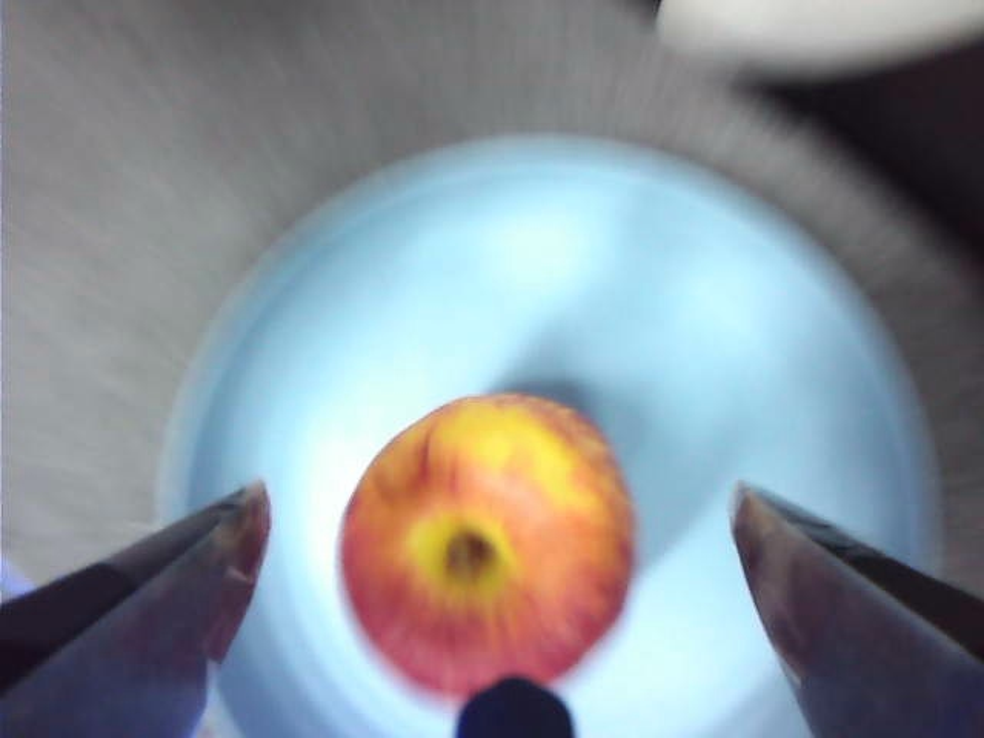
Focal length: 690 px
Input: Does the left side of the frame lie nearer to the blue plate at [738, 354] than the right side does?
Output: No.
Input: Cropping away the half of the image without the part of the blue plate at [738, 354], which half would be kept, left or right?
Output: Right.
